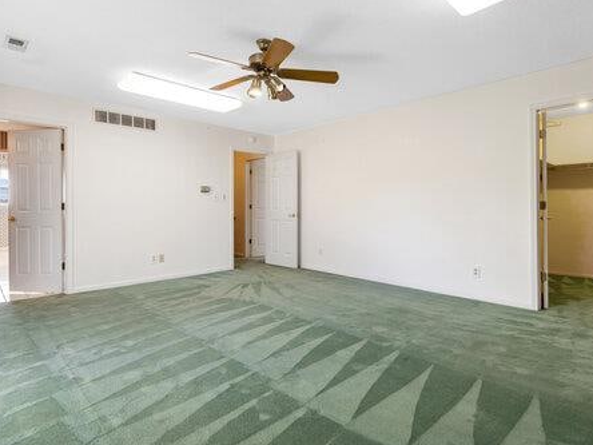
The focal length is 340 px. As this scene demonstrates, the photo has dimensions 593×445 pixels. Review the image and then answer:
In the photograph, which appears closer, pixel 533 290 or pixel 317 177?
pixel 533 290

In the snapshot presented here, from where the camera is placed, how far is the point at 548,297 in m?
3.76

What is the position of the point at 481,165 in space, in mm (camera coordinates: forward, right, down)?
(3800, 2189, -682)

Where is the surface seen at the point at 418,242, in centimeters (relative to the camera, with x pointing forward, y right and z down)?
(447, 167, 26)

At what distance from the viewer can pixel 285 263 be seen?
21.0ft

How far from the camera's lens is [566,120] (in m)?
5.06

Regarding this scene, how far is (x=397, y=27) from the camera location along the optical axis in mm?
2522

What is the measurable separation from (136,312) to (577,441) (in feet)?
12.1

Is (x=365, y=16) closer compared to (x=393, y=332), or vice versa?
(x=365, y=16)

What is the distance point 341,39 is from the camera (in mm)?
2727

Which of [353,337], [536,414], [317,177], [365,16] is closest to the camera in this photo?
[536,414]

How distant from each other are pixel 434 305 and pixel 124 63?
4108mm

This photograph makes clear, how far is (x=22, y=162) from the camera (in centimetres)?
459

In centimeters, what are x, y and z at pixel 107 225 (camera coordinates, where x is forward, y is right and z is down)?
(478, -258, 2)

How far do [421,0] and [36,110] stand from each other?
4.52 meters

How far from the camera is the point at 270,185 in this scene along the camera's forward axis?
669cm

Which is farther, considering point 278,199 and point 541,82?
point 278,199

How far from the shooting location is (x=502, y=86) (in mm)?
3578

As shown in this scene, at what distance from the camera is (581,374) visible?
2154mm

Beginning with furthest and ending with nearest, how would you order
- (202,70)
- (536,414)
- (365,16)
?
(202,70), (365,16), (536,414)

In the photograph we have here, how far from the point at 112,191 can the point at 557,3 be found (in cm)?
521

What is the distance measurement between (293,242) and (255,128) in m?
2.19

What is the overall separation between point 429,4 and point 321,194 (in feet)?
12.5
